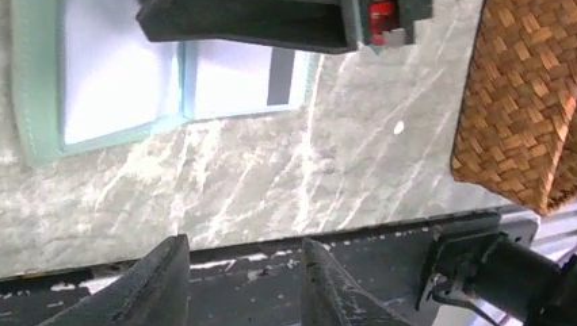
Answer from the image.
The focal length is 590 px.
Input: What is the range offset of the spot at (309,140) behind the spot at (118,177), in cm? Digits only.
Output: 7.8
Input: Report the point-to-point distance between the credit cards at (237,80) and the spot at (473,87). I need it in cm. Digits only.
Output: 21.2
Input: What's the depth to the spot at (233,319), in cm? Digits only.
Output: 35.1
